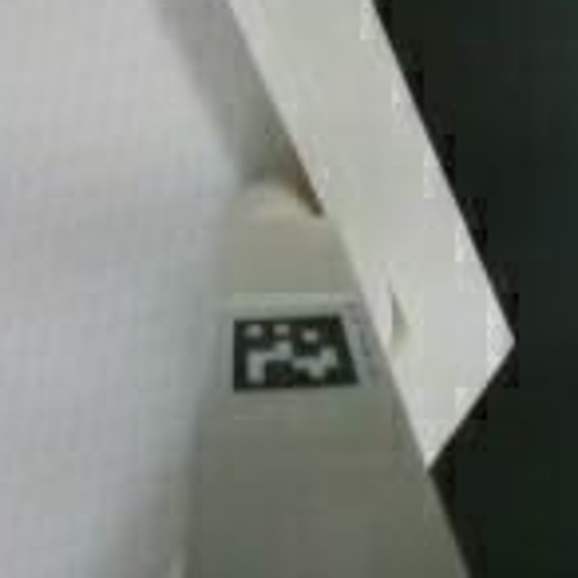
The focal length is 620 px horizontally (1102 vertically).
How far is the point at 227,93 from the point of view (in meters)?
0.180

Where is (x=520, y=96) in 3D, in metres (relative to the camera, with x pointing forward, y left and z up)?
(0.190, -0.069, 0.032)

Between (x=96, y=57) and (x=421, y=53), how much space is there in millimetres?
93

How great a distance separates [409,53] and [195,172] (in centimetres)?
6.6

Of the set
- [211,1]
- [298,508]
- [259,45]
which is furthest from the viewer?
[211,1]

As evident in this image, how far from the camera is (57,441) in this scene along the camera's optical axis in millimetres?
189

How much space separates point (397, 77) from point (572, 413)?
96 mm

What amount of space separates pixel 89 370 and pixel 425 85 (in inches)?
4.39

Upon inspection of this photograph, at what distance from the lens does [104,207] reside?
0.181m

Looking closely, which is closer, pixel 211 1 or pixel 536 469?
pixel 211 1

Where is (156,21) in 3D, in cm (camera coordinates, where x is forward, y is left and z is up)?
(17.6, 3.7, 4.2)

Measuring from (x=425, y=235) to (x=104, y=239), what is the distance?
0.300ft

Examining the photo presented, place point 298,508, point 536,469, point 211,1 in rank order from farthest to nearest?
point 536,469 → point 211,1 → point 298,508

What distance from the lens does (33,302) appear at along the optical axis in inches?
7.21

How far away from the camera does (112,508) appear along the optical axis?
0.193 m

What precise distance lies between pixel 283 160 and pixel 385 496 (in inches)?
4.50

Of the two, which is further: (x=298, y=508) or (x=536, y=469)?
(x=536, y=469)

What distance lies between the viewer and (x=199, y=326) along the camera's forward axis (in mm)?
188

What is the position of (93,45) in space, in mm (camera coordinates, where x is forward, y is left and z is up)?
(175, 55, 38)

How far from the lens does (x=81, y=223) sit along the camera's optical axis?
0.595 ft

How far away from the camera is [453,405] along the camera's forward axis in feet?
0.564

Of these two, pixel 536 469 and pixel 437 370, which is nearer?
pixel 437 370

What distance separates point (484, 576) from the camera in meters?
0.210
